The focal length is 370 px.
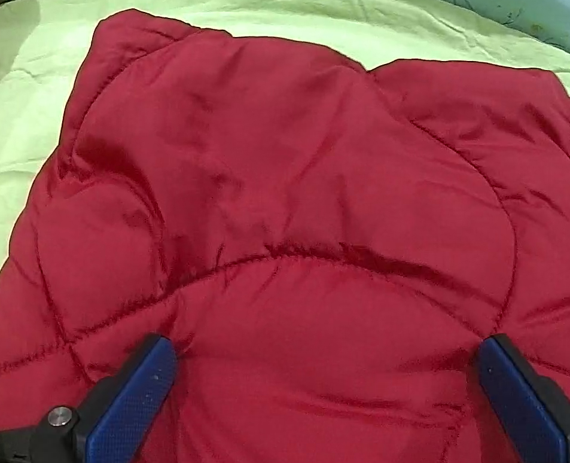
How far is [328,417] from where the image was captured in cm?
9.9

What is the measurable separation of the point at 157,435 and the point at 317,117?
0.403 ft

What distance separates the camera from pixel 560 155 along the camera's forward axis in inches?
5.69

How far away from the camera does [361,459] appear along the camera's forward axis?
0.299 feet

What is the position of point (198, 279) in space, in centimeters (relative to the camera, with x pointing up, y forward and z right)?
(-1.5, 11.9, -2.9)

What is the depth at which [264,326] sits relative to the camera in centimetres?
11.0

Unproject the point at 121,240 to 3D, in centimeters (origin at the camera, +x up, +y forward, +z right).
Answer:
(-0.3, 11.8, -5.6)

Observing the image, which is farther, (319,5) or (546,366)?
(319,5)

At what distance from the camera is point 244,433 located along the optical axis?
0.097 metres

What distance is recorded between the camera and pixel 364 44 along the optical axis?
13.04 inches

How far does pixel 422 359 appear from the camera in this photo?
10.4cm

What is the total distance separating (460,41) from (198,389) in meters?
0.445

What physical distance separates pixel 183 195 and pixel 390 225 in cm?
7.1

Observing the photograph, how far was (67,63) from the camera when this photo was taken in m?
0.271

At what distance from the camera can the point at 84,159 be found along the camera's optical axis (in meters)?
0.130

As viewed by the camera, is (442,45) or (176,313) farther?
(442,45)

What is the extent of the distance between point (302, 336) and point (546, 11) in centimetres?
52.5

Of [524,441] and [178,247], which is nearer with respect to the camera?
[524,441]

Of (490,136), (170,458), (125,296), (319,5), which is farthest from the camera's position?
(319,5)

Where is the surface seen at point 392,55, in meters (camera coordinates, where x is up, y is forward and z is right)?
(0.180, 0.334, 0.105)

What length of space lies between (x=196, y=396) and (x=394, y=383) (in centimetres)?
6.0

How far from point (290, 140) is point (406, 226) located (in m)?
0.052

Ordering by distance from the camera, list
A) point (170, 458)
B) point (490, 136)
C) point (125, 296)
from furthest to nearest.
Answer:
1. point (490, 136)
2. point (125, 296)
3. point (170, 458)
